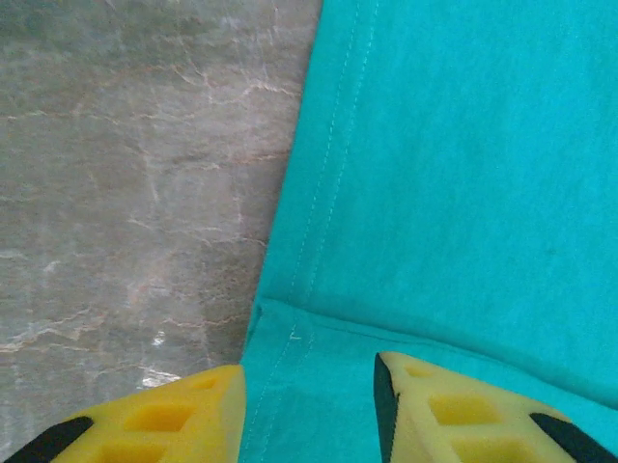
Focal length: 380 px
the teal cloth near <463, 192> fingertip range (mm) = 82
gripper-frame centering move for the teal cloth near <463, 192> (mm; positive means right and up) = (53, 27)
